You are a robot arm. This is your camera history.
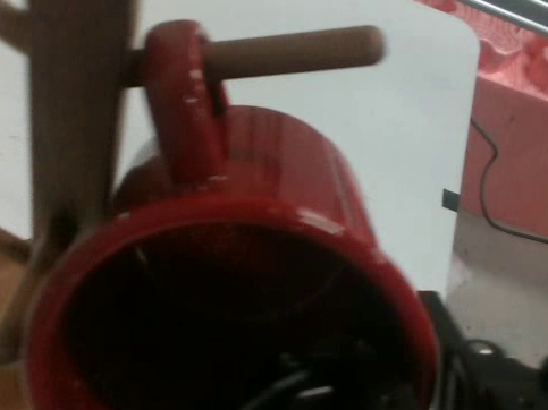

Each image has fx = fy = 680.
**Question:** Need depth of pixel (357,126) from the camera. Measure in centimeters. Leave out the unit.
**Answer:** 53.8

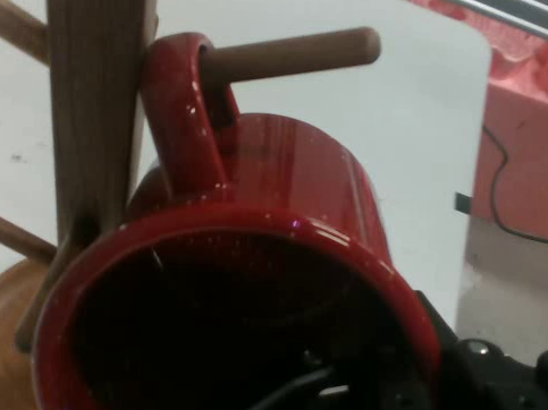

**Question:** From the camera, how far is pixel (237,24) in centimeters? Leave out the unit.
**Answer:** 57.8

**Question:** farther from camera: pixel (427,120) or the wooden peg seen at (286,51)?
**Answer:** pixel (427,120)

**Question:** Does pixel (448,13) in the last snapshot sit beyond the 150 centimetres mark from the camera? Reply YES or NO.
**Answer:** NO.

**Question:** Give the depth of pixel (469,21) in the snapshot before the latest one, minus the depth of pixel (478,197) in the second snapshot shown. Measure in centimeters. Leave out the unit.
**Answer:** -20.5

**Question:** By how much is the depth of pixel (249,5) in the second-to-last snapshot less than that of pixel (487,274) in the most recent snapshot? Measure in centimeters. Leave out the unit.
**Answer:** 57.7

